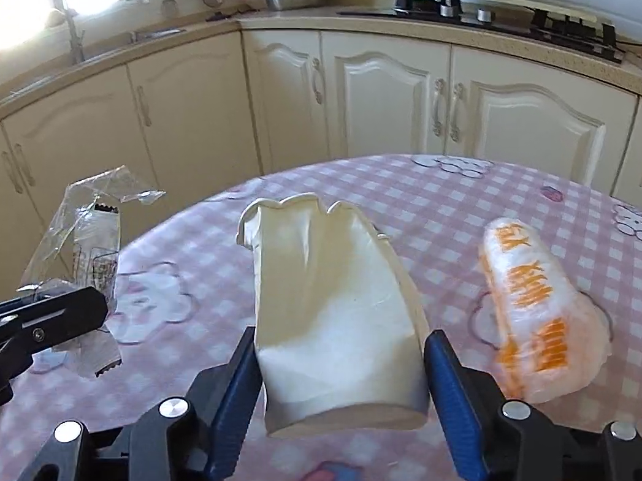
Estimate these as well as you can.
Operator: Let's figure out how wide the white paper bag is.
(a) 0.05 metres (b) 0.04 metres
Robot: a
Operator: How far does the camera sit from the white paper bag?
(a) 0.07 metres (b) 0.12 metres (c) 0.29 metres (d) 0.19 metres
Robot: b
